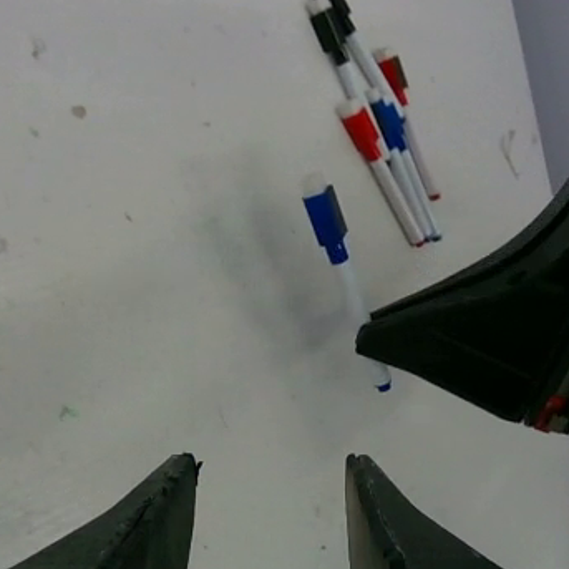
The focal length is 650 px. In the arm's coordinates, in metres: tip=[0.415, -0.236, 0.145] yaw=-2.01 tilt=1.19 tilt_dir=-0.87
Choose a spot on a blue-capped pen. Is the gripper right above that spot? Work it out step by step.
Blue-capped pen: pixel (320, 198)
Spot straight below the gripper: (21, 458)
Gap right in the image ≈ 0.078 m
Gap up in the image ≈ 0.103 m
Image right, in the arm's axes = (cos(yaw), sin(yaw)) = (cos(-2.01), sin(-2.01)) = (-0.425, -0.905)
Image up, in the arm's axes = (-sin(yaw), cos(yaw)) = (0.905, -0.425)
Move = gap right * image right + gap up * image up = 0.078 * (-0.425, -0.905) + 0.103 * (0.905, -0.425) = (0.060, -0.114) m
Target = tip + move = (0.415, -0.236) + (0.060, -0.114) = (0.475, -0.350) m
Distance to move = sqrt(0.060^2 + (-0.114)^2) = 0.129 m
Lined up (within 0.02 m)? 0.129 >= 0.02, so no
